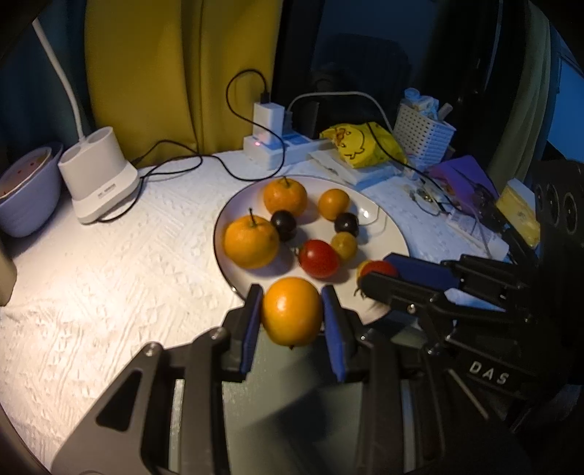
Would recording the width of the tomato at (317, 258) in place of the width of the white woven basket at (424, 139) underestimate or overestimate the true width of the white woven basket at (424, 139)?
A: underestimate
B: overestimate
A
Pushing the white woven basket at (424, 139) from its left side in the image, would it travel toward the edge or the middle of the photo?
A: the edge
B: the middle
A
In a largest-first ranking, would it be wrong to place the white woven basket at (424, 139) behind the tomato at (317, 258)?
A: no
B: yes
B
